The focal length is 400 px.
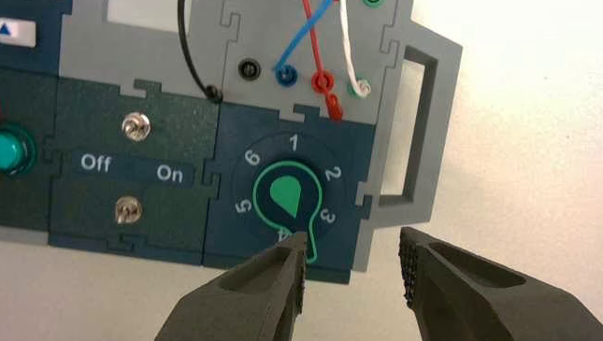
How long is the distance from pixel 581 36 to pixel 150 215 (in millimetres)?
374

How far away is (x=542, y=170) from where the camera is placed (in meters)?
0.34

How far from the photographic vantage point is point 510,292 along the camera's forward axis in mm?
81

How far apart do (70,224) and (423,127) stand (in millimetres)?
238

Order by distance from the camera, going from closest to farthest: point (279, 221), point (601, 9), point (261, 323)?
point (261, 323) → point (279, 221) → point (601, 9)

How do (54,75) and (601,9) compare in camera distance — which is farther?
(601,9)

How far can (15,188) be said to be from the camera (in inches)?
10.33

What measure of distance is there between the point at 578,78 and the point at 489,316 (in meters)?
0.35

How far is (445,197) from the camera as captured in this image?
1.140 feet

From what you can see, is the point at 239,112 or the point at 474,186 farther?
the point at 474,186

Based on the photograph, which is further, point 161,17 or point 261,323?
point 161,17

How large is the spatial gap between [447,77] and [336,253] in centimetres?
13.6

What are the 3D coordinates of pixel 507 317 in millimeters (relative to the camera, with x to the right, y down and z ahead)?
(39, 28, 72)

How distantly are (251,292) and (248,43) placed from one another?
0.19 m

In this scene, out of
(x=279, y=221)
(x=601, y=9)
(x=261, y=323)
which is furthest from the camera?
(x=601, y=9)

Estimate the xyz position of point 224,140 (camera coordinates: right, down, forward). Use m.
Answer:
(-0.048, -0.019, 0.257)

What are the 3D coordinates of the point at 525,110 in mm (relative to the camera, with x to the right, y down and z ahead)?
(197, -53, 336)

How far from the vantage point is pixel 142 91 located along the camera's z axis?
0.832 feet

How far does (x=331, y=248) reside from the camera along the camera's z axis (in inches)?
10.44

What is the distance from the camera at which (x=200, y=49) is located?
0.820 feet

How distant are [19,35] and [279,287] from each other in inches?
9.39

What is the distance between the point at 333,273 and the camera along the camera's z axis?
26.8 cm

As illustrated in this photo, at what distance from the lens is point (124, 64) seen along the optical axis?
252mm
